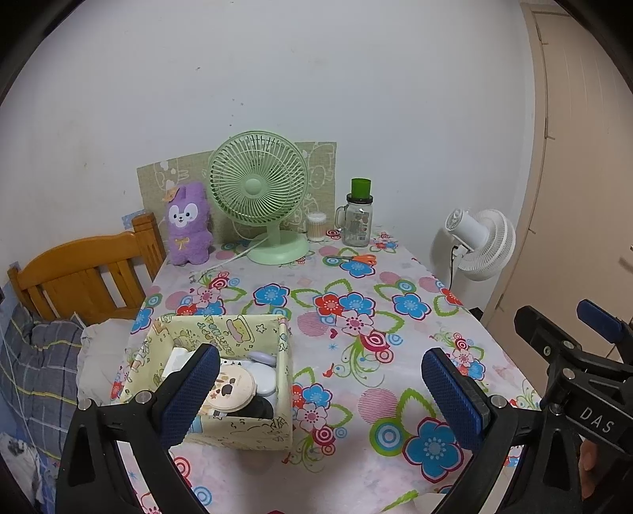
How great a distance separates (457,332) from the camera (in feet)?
1.309

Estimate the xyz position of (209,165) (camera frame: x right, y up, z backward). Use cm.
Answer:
(-22.8, 23.1, -43.3)

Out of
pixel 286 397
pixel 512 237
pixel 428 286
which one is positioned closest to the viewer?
pixel 286 397

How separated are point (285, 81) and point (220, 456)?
799mm

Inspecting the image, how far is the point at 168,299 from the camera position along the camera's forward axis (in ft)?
1.575

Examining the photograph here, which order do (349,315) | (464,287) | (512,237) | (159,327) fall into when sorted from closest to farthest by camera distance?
1. (159,327)
2. (349,315)
3. (512,237)
4. (464,287)

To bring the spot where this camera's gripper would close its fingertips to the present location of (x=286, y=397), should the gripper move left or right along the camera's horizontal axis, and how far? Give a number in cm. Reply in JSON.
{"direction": "left", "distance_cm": 3.2}

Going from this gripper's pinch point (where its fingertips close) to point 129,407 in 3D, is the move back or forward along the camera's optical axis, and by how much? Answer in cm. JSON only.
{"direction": "back", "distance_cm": 7.5}

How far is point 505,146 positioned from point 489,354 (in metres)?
0.986

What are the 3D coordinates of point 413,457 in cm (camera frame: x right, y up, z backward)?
(11.8, -22.6, -22.5)

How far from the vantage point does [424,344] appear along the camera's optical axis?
0.382 m

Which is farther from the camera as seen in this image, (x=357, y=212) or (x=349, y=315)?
(x=357, y=212)

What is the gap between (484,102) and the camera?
0.609 metres

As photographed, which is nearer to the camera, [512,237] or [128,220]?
[128,220]

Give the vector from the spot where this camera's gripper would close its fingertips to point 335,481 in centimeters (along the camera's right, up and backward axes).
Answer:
(1.9, -20.3, -7.7)

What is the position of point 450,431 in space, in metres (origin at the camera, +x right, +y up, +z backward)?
(0.179, -0.211, -0.245)

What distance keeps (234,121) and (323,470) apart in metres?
0.750

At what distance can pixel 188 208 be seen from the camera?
558 mm

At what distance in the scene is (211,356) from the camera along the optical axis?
0.337 feet

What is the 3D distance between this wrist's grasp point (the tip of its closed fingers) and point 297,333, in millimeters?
291

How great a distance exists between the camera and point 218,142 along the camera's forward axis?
0.548 meters

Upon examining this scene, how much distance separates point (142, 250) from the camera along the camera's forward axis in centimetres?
59.5

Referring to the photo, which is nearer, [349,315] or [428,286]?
[349,315]

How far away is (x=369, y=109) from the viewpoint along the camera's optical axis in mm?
590

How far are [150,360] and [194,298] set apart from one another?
247mm

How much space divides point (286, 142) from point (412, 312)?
41.4 cm

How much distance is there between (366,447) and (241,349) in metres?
0.219
